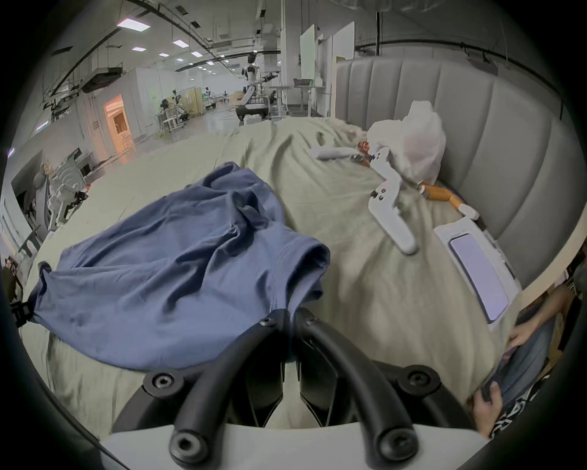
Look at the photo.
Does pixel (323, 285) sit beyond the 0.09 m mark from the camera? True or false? true
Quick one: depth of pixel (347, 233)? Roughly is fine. 0.24 m
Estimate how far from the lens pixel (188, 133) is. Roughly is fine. 3.12 m
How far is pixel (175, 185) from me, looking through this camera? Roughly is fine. 0.35 m
